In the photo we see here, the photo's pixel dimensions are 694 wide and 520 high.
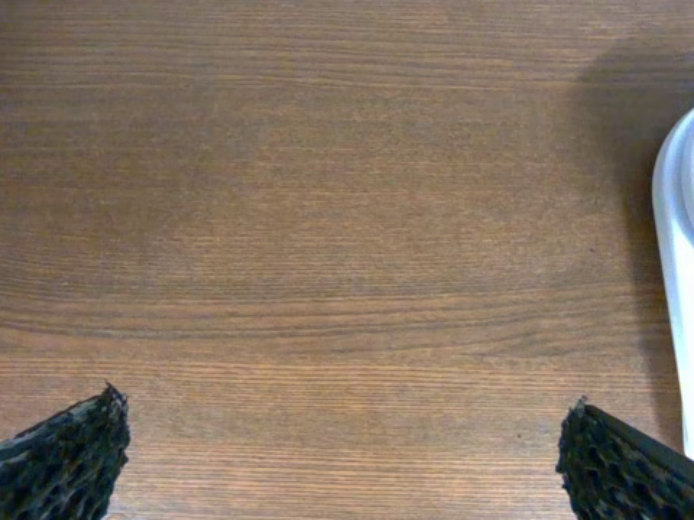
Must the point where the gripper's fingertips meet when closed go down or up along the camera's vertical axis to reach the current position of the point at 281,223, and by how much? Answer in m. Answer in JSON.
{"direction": "up", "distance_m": 0.056}

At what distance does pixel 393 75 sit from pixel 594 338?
20.3cm

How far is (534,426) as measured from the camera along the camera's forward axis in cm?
25.2

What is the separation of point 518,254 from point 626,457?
209 millimetres

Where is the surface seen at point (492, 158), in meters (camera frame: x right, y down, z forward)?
(0.091, -0.064, 0.291)

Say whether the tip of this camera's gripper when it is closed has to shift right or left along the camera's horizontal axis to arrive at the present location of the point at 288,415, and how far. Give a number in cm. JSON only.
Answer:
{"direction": "left", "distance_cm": 3.2}

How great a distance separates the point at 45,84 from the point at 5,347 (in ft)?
0.564

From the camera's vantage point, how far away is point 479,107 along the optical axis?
300 mm

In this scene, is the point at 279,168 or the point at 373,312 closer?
the point at 373,312

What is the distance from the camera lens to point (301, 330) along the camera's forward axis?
268 millimetres

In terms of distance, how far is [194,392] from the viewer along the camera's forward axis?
0.856ft

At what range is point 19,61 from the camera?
31.6 cm

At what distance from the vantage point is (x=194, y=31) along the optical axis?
1.046ft

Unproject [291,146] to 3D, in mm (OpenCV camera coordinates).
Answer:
(-35, -71, 296)

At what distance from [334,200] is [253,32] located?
0.134 m

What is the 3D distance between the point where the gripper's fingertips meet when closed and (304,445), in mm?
173

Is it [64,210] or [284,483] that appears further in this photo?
[64,210]

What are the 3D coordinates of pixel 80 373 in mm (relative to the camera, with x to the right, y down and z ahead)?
(-150, 64, 265)

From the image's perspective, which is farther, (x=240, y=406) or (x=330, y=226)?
(x=330, y=226)

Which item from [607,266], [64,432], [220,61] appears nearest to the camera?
[64,432]

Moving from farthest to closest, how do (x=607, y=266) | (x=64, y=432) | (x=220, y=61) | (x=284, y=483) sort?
(x=220, y=61) > (x=607, y=266) > (x=284, y=483) > (x=64, y=432)

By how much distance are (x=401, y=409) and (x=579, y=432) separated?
0.170 metres

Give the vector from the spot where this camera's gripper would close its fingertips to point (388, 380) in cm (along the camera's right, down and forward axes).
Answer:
(2.3, 3.3, 16.5)

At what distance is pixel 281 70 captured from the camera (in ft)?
1.017

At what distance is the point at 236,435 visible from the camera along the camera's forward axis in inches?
10.03

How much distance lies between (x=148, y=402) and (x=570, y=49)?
0.343 meters

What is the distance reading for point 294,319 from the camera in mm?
270
